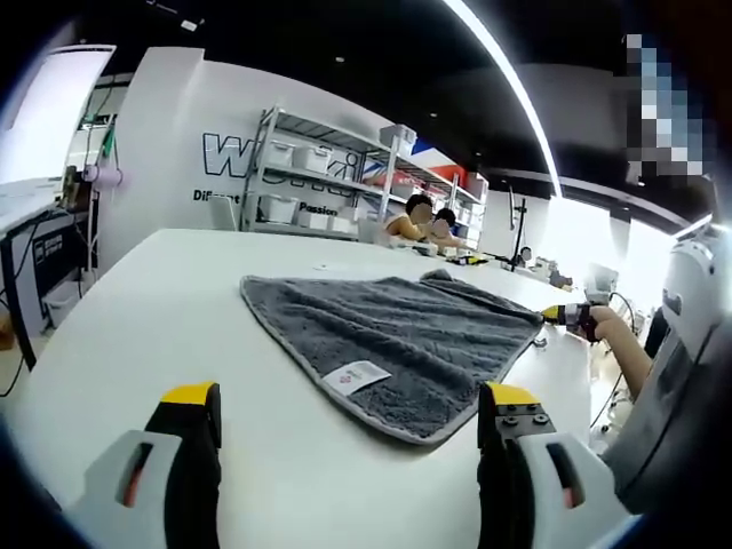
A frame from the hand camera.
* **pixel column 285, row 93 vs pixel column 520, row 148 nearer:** pixel column 285, row 93
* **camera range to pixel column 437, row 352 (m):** 0.24
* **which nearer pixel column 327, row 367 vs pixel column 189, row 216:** pixel column 327, row 367
